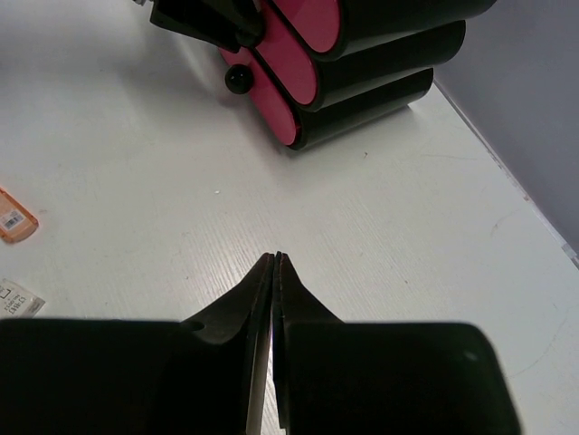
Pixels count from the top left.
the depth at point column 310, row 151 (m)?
0.396

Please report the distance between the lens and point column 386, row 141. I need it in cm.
42.7

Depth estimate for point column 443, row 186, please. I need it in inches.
16.4

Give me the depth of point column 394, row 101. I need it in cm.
40.9

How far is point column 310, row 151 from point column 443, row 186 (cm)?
16.4

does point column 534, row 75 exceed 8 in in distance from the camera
Yes.

